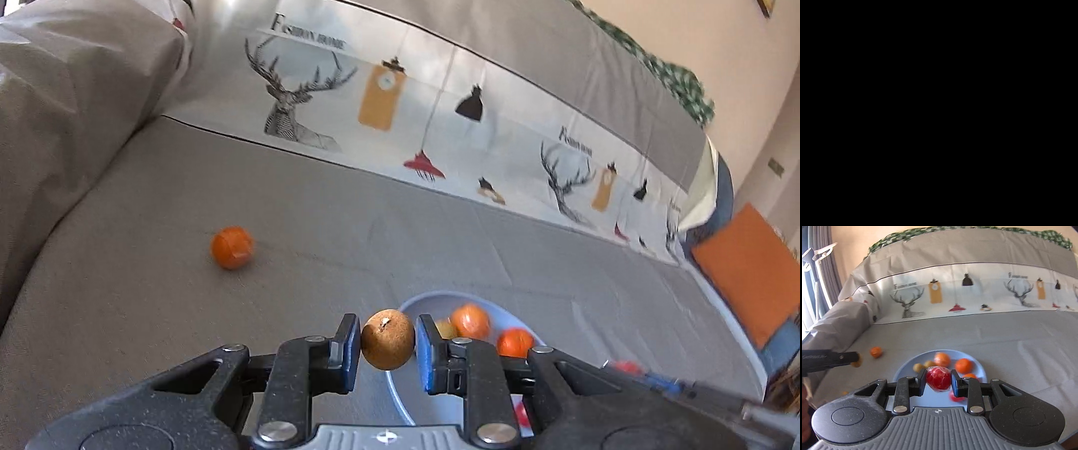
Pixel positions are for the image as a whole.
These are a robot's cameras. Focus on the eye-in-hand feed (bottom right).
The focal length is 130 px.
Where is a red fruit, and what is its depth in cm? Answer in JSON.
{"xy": [938, 379], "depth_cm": 12.4}
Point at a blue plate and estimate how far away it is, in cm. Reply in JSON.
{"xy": [905, 369], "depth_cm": 30.6}
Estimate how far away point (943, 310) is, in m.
0.601
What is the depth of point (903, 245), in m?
0.540
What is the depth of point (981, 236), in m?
0.478
